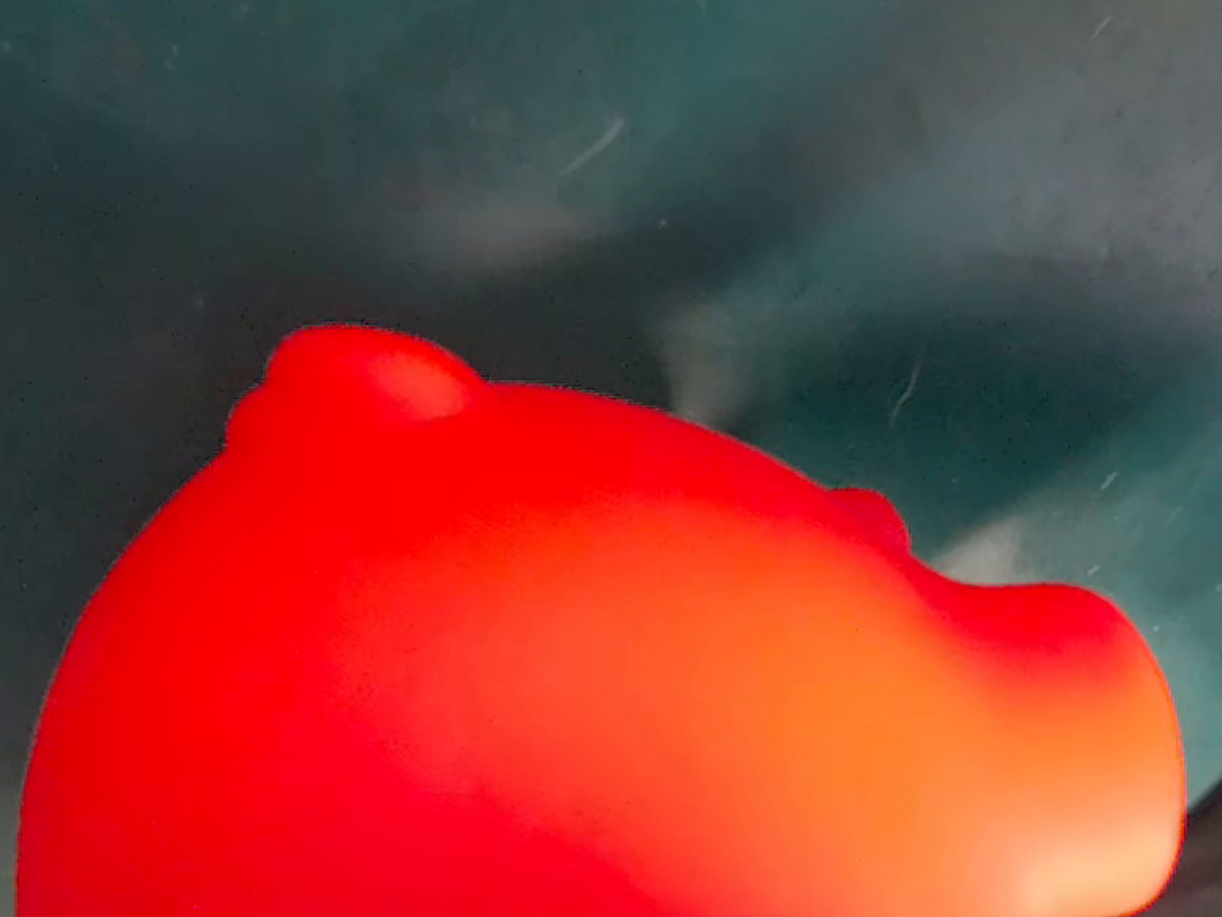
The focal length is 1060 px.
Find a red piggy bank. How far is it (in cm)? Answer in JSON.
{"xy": [569, 824], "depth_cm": 8.7}
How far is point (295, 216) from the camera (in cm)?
14.2
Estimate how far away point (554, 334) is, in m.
0.159
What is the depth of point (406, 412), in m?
0.102
